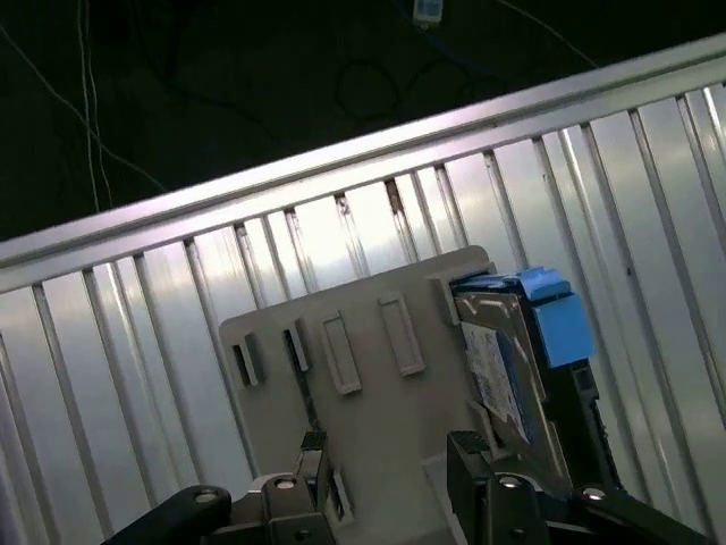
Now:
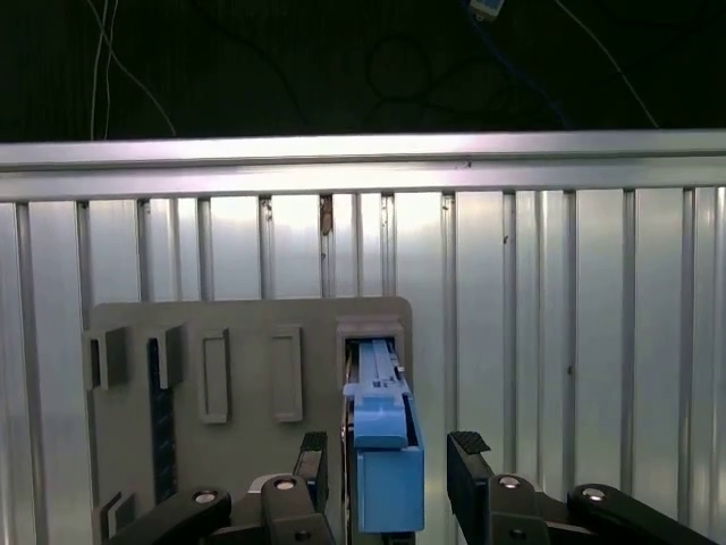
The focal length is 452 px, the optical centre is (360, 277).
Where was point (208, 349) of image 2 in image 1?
[329, 330]
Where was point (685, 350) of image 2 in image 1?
[719, 226]
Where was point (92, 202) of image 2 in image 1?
[196, 238]
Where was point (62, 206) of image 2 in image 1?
[172, 248]
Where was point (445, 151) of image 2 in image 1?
[475, 119]
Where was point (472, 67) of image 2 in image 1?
[431, 71]
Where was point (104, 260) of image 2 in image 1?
[218, 283]
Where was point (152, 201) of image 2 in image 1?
[246, 223]
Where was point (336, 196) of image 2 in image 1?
[397, 179]
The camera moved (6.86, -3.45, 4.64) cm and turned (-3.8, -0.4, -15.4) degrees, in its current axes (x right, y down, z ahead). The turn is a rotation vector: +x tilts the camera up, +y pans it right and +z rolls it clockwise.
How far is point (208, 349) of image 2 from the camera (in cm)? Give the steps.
Same point in image 1: (329, 330)
Lens distortion: small
Without the rotation = (329, 330) rotated by (3.8, 0.4, 15.4) degrees = (323, 291)
Disparity in x = 323 − 208 = 115 px
Pixels from centre = 323 − 360 = -37 px
Depth = (focal length × move right − pixels from centre × move ahead) ÷ disparity = (452 × 6.86 − (-37) × 4.64) ÷ 115 = (3100.72 − (-171.68)) ÷ 115 = 3272.4 ÷ 115 = 28.5 cm
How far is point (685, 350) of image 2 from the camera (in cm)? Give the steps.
Same point in image 1: (719, 226)
Lens distortion: small
Without the rotation = (719, 226) rotated by (3.8, 0.4, 15.4) degrees = (730, 294)
Disparity in y = 294 − 350 = -56 px
Pixels from centre = 294 − 277 = 17 px
Depth = (focal length × move down − pixels from centre × move ahead) ÷ disparity = (452 × (-3.45) − 17 × 4.64) ÷ (-56) = (-1559.4 − 78.88) ÷ (-56) = -1638.28 ÷ (-56) = 29.3 cm
